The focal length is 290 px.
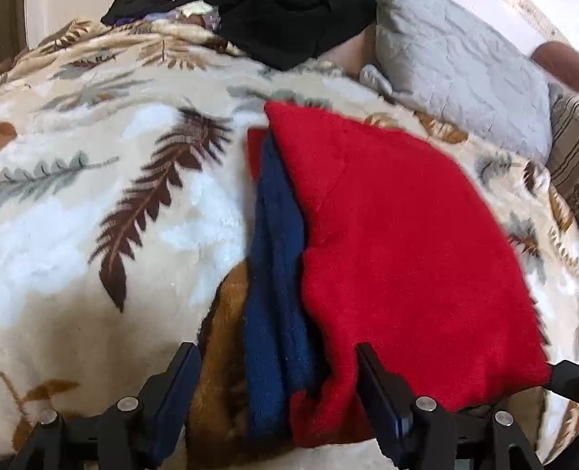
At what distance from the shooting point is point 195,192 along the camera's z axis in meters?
0.188

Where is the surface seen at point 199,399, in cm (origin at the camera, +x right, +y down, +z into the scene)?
(-4.2, 7.6, 11.3)

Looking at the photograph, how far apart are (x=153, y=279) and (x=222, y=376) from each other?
65 millimetres

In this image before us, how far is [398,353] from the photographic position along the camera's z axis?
0.119 metres

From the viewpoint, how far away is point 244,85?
351 millimetres

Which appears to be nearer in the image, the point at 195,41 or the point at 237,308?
the point at 237,308

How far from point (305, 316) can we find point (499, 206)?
41.5 cm

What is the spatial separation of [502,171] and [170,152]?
0.551 metres

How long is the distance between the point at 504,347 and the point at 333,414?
12.3cm

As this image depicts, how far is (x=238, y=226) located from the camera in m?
0.181

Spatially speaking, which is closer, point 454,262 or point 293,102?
point 454,262

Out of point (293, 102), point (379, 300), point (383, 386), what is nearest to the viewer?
point (383, 386)

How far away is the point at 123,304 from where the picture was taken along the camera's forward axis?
0.420ft

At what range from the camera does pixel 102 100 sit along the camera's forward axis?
0.259 metres

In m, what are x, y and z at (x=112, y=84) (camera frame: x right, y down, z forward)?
(-0.224, -0.208, 0.289)

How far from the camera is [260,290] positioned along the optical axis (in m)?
0.136

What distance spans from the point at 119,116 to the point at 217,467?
0.284 metres

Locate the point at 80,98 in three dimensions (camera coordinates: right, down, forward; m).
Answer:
(-0.249, -0.181, 0.259)

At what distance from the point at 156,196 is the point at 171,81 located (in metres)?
0.231

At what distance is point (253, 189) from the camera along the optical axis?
21.7cm

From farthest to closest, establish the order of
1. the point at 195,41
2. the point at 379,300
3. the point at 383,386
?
the point at 195,41, the point at 379,300, the point at 383,386

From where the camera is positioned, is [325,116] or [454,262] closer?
[454,262]

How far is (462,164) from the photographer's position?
16.19 inches
